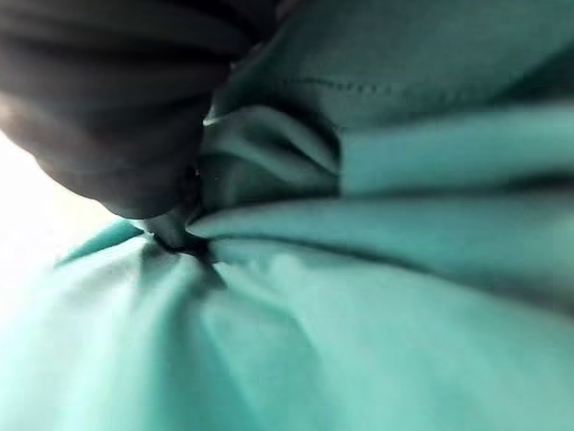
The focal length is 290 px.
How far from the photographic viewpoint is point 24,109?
8.7cm

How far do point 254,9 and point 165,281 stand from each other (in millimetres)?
94

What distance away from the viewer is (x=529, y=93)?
68 millimetres

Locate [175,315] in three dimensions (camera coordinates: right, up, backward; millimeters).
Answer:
(-36, -32, -90)

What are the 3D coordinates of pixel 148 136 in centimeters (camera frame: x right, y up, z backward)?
(-4.4, 2.5, -9.1)

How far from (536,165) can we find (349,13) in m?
0.072

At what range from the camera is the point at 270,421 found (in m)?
0.068

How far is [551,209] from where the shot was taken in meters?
0.068

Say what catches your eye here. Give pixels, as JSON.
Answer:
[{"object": "teal cloth", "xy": [380, 271]}]

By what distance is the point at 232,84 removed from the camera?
4.39 inches

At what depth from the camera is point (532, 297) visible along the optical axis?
69 millimetres

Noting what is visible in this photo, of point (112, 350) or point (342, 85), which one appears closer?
point (112, 350)

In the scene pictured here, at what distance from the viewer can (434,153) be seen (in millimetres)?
76

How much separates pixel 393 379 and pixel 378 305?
0.021 metres

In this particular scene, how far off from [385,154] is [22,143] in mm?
127

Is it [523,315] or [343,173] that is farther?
[343,173]

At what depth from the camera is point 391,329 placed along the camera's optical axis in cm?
8.7

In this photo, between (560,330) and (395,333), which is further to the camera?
(395,333)
